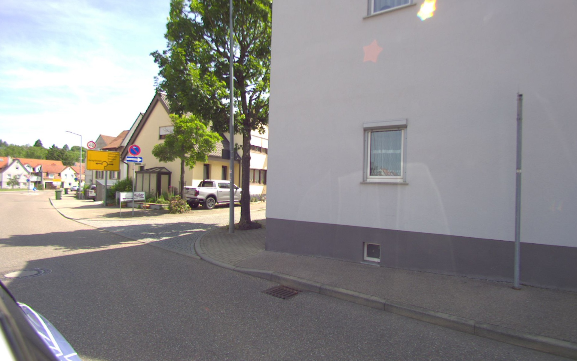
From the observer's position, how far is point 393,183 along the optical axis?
18.3 ft

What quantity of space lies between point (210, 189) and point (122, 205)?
706cm

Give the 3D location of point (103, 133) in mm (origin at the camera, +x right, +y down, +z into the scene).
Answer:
(-33628, -8292, 55727)

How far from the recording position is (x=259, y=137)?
26329 millimetres

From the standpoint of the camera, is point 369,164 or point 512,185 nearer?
point 512,185

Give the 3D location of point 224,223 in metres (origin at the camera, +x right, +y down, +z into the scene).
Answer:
(-2.16, 1.52, 10.78)

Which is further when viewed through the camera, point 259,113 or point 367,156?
point 259,113

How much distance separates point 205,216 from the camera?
14740 millimetres

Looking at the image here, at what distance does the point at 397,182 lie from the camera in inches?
218

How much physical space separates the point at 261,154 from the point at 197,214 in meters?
11.7

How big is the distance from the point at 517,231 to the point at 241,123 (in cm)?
797

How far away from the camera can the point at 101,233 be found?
9405 millimetres

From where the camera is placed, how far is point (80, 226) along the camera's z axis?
11.1m

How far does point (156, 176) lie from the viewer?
70.1 feet

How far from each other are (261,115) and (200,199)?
9055mm

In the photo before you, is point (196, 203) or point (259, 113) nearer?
point (259, 113)

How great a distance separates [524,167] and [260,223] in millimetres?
7511

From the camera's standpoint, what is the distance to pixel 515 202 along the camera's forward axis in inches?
181

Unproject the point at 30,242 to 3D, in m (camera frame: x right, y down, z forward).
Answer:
(-6.33, 1.51, 7.49)

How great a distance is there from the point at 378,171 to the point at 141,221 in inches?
408

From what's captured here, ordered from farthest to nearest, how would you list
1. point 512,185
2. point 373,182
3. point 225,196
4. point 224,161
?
point 224,161 → point 225,196 → point 373,182 → point 512,185

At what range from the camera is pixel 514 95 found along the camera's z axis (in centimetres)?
462

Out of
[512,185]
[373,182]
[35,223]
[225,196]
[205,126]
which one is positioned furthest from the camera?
[225,196]
